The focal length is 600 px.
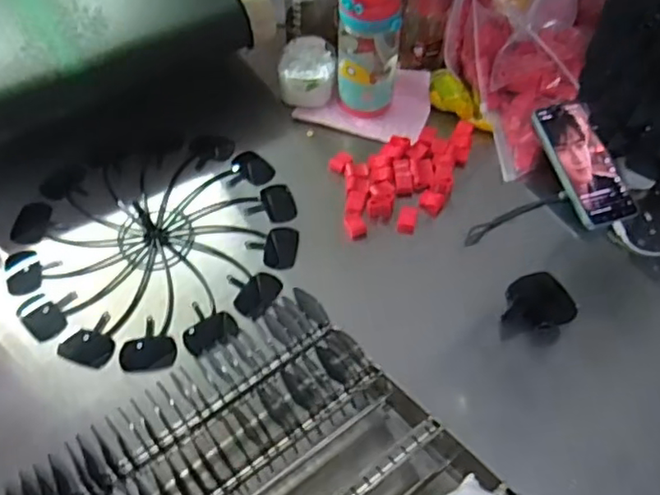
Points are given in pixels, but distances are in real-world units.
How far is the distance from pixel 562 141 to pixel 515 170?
6.3 centimetres

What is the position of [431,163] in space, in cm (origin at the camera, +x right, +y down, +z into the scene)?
(12.7, -10.5, 74.8)

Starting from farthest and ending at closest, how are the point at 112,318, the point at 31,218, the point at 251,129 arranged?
the point at 251,129, the point at 31,218, the point at 112,318

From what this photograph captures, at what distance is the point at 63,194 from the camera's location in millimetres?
741

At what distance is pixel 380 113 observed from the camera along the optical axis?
812mm

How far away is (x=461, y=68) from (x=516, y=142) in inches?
5.20

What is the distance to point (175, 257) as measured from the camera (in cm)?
69.5

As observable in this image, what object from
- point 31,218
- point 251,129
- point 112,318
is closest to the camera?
point 112,318

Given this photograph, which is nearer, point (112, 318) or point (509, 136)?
point (112, 318)

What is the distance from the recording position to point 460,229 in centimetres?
70.0

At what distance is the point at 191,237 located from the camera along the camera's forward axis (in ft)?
2.332

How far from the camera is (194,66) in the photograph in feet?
2.457

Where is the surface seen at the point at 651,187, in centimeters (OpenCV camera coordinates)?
(38.6, -7.3, 72.4)

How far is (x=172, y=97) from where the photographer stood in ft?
2.463

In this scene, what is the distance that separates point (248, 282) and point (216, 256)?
0.185ft

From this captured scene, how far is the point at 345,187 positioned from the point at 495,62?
25.5 centimetres

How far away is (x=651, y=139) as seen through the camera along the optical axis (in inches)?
29.07

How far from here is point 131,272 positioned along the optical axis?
26.97 inches

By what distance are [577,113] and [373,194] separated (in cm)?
27.3

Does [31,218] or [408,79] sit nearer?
[31,218]

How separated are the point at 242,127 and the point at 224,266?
21.8 cm

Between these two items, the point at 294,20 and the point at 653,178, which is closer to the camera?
the point at 653,178

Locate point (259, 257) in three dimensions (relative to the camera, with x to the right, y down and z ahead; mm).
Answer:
(-82, 12, 693)
